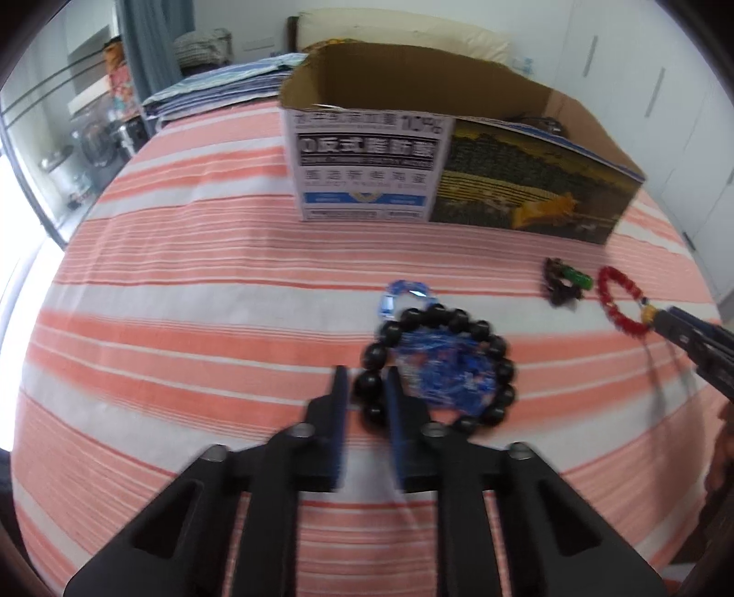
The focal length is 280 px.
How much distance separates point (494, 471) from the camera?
0.065m

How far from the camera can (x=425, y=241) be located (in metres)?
0.177

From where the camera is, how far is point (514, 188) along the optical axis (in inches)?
6.08

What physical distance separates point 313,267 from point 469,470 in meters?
0.132

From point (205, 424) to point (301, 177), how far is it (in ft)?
0.472

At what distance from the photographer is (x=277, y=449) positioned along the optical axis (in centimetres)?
7.0

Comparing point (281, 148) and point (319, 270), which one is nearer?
point (319, 270)

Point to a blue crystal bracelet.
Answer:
(441, 372)

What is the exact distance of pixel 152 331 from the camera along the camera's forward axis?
0.133m

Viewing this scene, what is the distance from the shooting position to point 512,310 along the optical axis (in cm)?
15.2

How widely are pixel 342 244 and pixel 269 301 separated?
0.057m

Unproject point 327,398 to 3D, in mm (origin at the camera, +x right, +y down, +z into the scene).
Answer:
(-13, 34, 98)

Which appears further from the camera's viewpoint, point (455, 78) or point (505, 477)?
point (455, 78)

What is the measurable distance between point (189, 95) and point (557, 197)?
1.689 ft

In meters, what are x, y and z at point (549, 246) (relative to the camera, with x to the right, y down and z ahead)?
(0.144, -0.045, 0.184)

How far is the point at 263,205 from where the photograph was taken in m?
0.190

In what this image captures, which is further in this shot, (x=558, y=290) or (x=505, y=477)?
(x=558, y=290)

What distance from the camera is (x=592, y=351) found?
0.138m
